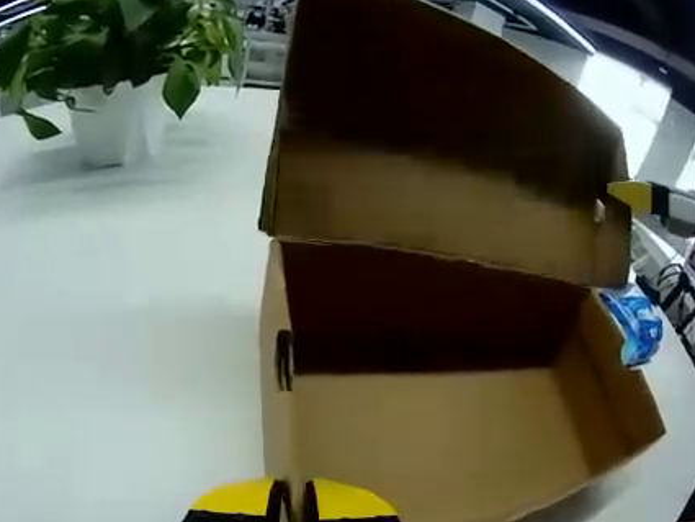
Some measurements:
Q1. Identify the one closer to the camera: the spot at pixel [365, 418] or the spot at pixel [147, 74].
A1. The spot at pixel [365, 418].

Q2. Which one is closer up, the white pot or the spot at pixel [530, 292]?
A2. The spot at pixel [530, 292].

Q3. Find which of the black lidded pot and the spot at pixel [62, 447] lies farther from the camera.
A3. No black lidded pot in view.

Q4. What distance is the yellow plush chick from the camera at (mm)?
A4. Yellow plush chick not visible.

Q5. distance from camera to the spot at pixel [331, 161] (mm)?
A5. 191 millimeters.

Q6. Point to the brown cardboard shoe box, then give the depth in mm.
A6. [443, 418], 200 millimeters

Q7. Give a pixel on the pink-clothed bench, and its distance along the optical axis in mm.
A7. Pink-clothed bench not visible.

